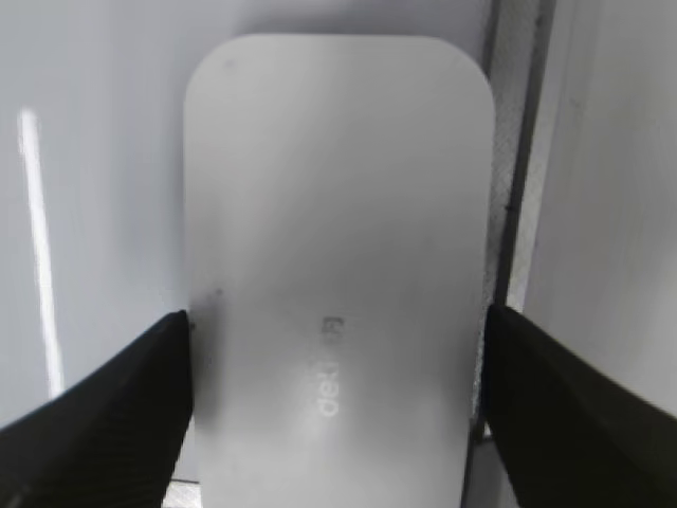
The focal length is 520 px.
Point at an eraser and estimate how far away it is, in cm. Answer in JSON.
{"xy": [339, 233], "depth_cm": 10.9}
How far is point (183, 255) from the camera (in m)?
0.149
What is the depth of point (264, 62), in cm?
10.5
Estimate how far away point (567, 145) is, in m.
0.139
